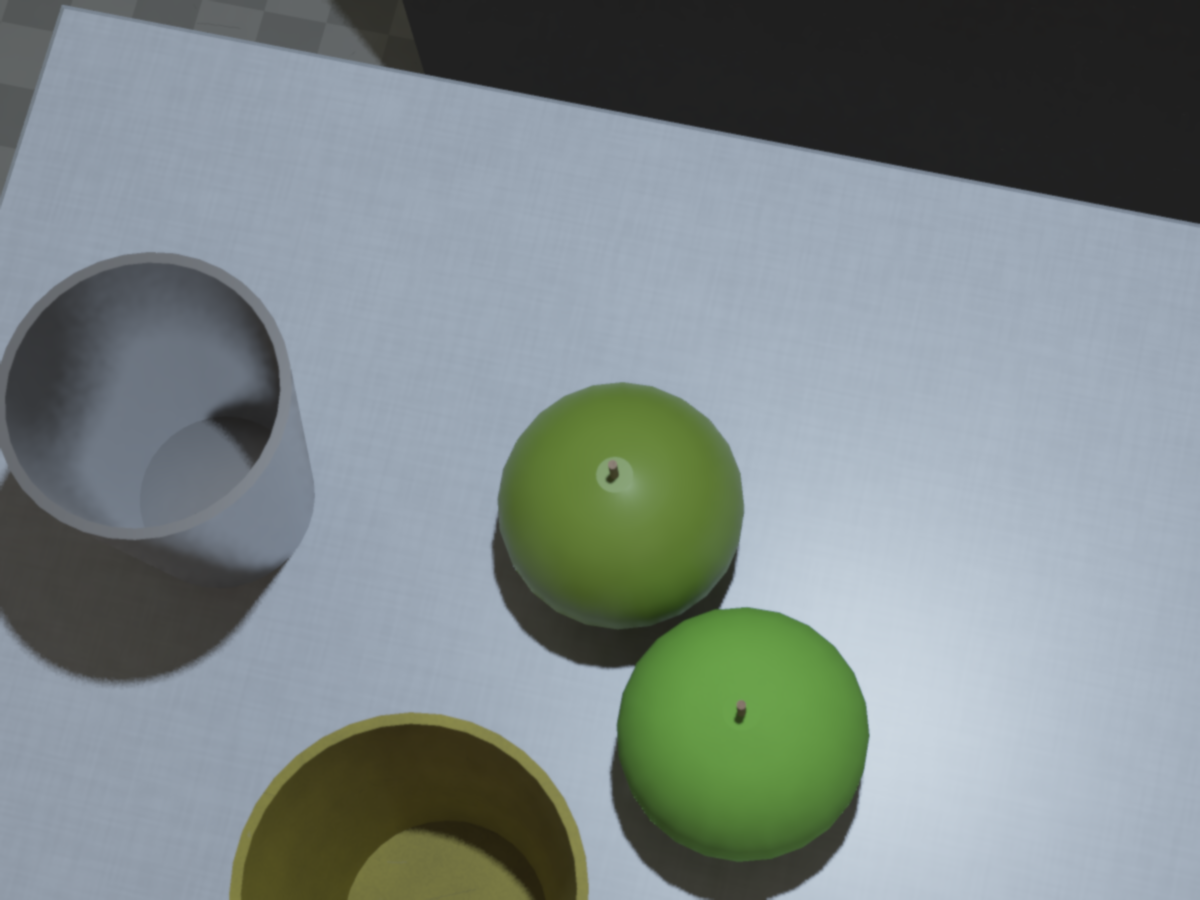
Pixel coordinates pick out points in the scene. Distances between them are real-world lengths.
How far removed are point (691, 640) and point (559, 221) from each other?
0.520 feet

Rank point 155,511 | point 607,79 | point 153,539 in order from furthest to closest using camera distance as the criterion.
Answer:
point 607,79
point 155,511
point 153,539

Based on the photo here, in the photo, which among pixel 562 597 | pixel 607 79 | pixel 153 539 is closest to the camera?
pixel 153 539

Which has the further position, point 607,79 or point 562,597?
point 607,79

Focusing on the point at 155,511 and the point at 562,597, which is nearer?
the point at 562,597

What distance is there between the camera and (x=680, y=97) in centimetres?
134.4

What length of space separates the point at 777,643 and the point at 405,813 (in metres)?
0.119

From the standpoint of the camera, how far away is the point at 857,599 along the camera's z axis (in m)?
0.745

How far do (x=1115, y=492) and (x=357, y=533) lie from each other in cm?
22.3

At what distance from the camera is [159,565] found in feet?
2.335

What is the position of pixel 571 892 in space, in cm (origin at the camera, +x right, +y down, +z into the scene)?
(-0.7, 11.4, 65.8)

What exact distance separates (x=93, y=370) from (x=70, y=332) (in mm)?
23

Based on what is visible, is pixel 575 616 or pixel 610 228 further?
pixel 610 228

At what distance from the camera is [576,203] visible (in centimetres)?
78.5

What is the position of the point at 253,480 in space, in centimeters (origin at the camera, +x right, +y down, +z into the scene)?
(-8.9, 0.8, 65.7)

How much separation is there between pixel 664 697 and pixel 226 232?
0.216 m

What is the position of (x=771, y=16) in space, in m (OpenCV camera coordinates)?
(0.082, -0.207, 1.227)

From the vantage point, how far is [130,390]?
73.3cm

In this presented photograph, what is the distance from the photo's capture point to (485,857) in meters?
0.726

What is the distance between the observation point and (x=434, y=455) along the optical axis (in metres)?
0.765

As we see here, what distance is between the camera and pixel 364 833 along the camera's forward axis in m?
0.715

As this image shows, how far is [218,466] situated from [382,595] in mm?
63

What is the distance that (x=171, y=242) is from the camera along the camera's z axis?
0.790 m
